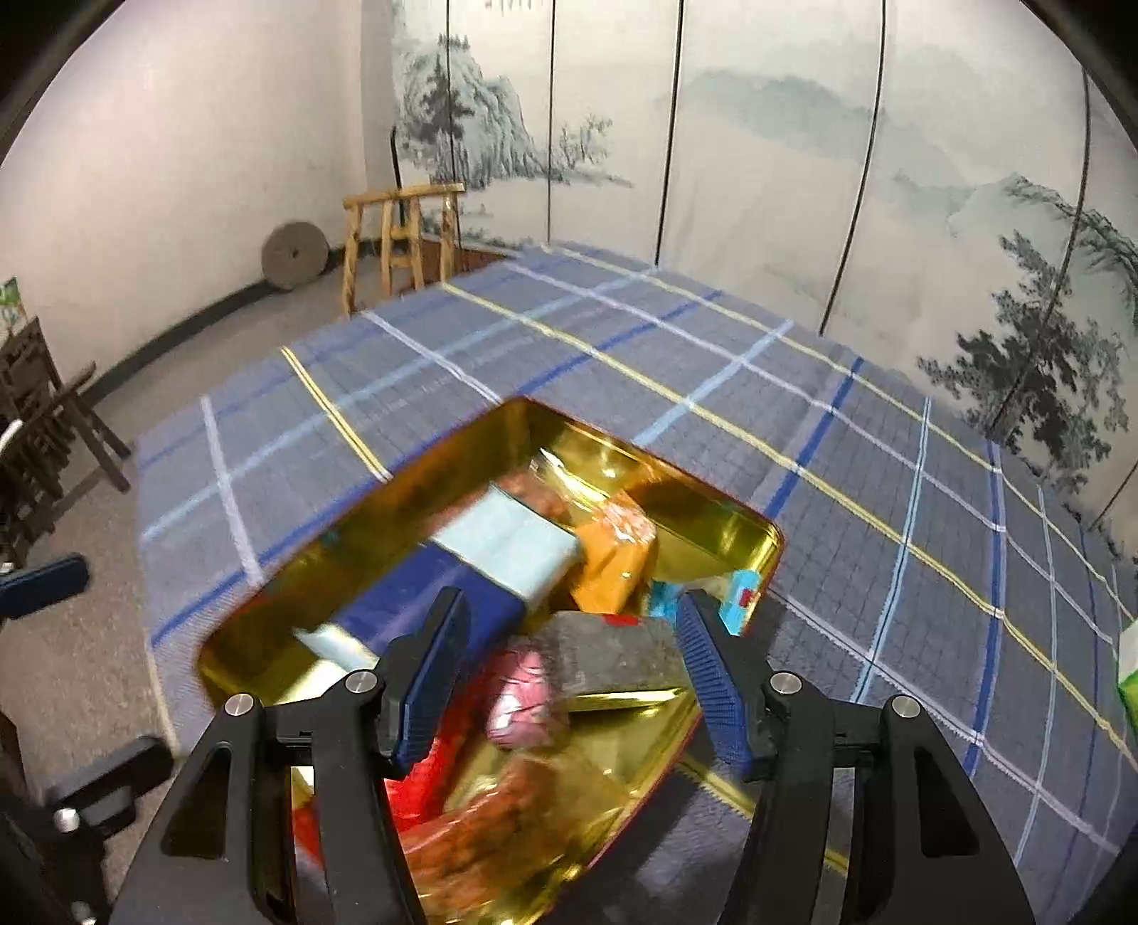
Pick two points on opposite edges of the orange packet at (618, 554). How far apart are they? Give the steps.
True span ≈ 3.4 cm
Edge pixels: (583, 551), (655, 559)
Span in the image = √((655 − 583)² + (559 − 551)²) = 72 px
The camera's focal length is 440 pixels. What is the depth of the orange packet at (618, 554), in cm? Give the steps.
Depth = focal length × true span ÷ span in the image = 440 × 3.4 ÷ 72 = 20.8 cm
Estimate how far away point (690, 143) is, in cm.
82.8
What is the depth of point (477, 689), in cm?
15.7
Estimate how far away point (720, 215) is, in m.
0.906
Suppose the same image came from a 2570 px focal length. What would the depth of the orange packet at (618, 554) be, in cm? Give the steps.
Depth = focal length × true span ÷ span in the image = 2570 × 3.4 ÷ 72 = 121.4 cm
